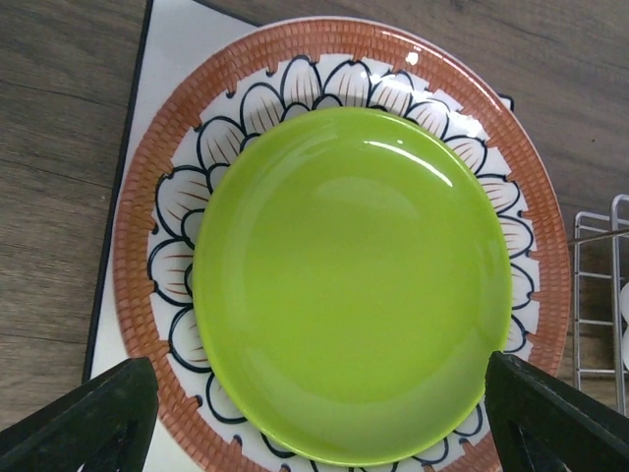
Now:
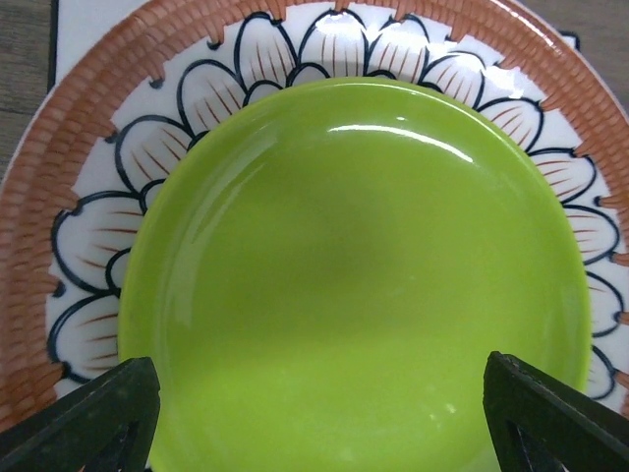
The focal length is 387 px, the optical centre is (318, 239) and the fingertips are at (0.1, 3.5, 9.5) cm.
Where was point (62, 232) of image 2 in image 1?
[161, 189]
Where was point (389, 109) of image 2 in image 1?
[385, 133]
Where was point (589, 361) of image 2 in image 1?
[509, 325]
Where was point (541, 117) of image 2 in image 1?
[485, 151]
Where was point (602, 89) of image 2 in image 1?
[525, 137]
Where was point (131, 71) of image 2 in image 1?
[217, 84]
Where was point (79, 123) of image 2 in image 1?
[182, 115]
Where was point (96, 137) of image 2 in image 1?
[189, 126]
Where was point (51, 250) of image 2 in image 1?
[154, 200]
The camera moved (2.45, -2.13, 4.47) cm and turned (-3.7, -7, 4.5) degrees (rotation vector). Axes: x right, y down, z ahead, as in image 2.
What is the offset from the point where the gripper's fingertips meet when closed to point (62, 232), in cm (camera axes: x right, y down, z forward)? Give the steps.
In image 1: (161, 189)
Lens distortion: small
Without the rotation = (161, 189) rotated by (3.7, 7, -4.5) degrees = (208, 176)
Shift in x = 208 - 62 = 146 px
Pixels from centre = 208 - 318 = -110 px
Depth = (focal length · move right - pixels from centre · move ahead) / shift = (387 · 2.45 - (-110) · 4.47) / 146 = (948.15 - (-491.7)) / 146 = 1439.85 / 146 = 9.9 cm
Right of the camera = (x - centre x) · depth / focal length = (62 - 318) · 9.9 / 387 = -6.5 cm
Down from the camera = (y - centre y) · depth / focal length = (232 - 239) · 9.9 / 387 = -0.2 cm
Offset = (right, down, depth) - fingertips = (-6.5, -0.2, 9.9) - (0.1, 3.5, 9.5) = (-6.6, -3.7, 0.4) cm
Is that point where the fingertips would close? no
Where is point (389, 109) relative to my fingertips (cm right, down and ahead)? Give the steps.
In image 1: (385, 133)
Lens distortion: small
Without the rotation = (385, 133) rotated by (3.7, 7, -4.5) degrees = (427, 95)
Shift in x = 427 - 389 = 38 px
Pixels from centre = 427 - 318 = 109 px
Depth = (focal length · move right - pixels from centre · move ahead) / shift = (387 · 2.45 - 109 · 4.47) / 38 = (948.15 - 487.23) / 38 = 460.92 / 38 = 12.1 cm
Right of the camera = (x - centre x) · depth / focal length = (389 - 318) · 12.1 / 387 = 2.2 cm
Down from the camera = (y - centre y) · depth / focal length = (109 - 239) · 12.1 / 387 = -4.1 cm
Offset = (right, down, depth) - fingertips = (2.2, -4.1, 12.1) - (0.1, 3.5, 9.5) = (2.1, -7.6, 2.6) cm
Is that point where the fingertips would close? no
